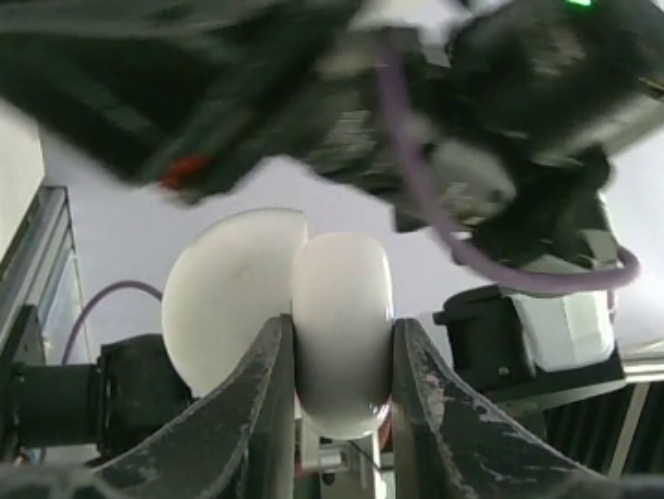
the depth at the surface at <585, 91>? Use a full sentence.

The distance between the lens and the surface at <585, 91> is 226 mm.

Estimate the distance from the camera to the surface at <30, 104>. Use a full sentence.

The camera is separated from the surface at <30, 104> by 217 mm.

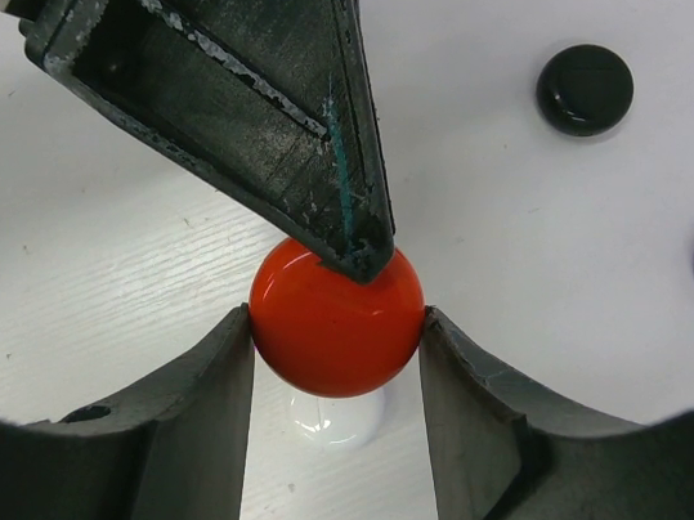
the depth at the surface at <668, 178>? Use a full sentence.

The distance between the lens and the surface at <668, 178> is 269 mm.

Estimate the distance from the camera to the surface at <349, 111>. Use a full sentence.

The camera is separated from the surface at <349, 111> by 108 mm.

